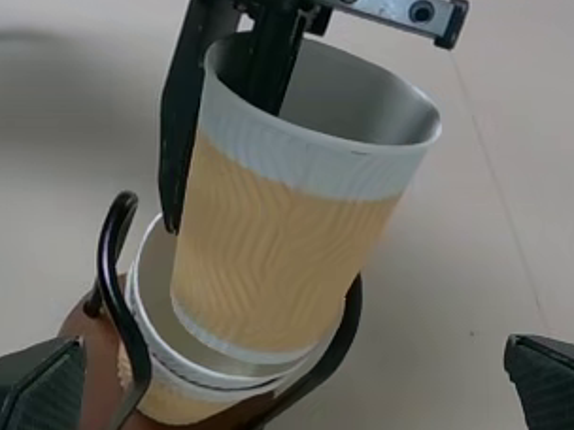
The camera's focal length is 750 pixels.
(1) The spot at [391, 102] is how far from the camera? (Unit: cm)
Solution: It's about 24.1 centimeters away.
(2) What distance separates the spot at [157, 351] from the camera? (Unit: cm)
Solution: The depth is 25.9 centimeters.
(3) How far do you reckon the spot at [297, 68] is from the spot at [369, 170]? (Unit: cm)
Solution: Looks like 6.2 centimeters.
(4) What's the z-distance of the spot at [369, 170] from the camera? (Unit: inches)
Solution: Close to 7.8 inches.
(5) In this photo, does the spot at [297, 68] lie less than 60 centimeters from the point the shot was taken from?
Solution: yes
